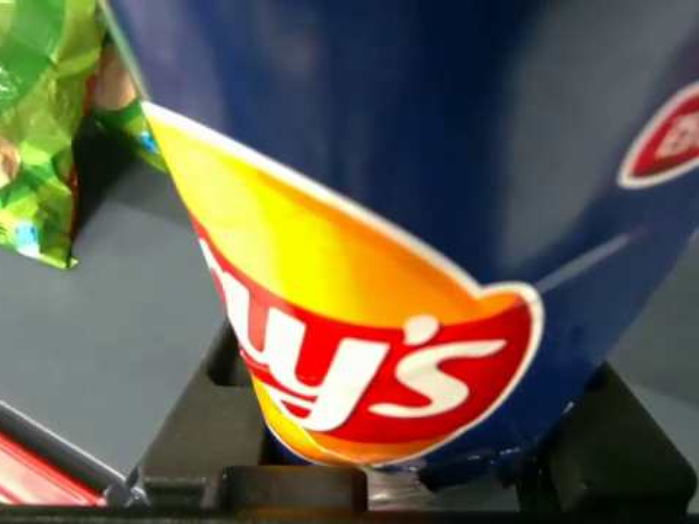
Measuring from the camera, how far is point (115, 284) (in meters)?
0.283

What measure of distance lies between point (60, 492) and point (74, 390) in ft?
0.160

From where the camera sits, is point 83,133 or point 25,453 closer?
point 25,453

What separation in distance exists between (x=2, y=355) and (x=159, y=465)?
238mm

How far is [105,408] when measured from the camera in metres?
0.232

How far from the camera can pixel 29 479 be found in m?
0.216

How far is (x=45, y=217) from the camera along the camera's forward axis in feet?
0.919

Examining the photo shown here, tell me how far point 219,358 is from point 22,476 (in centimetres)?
20.0

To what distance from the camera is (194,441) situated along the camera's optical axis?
74mm

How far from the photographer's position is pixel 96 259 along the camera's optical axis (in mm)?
295

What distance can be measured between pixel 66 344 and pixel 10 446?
55 millimetres

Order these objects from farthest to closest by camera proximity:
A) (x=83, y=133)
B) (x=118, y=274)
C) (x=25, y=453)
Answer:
(x=83, y=133) > (x=118, y=274) > (x=25, y=453)

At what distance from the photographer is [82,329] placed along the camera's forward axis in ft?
0.857

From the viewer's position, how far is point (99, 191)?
0.334 m

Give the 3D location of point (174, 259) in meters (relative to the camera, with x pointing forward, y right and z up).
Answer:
(0.295, -0.109, 0.001)

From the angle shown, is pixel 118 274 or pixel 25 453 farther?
pixel 118 274

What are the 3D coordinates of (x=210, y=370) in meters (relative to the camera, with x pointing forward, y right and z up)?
(0.087, -0.025, -0.020)
